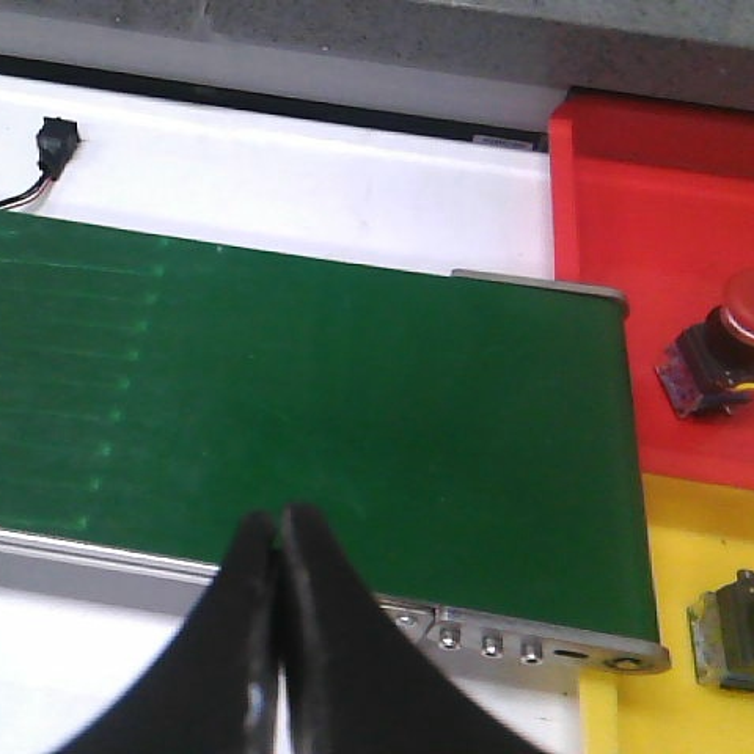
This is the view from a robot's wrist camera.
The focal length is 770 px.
Would the red button need to be nudged right or left to be horizontally centred in the image? left
From the yellow tray at column 709, row 530, in which camera directions and by how much does the red button at column 751, row 289 lie? Left/right, up/down, forward/back please. 1.1 cm to the right, 10.8 cm up, 1.4 cm back
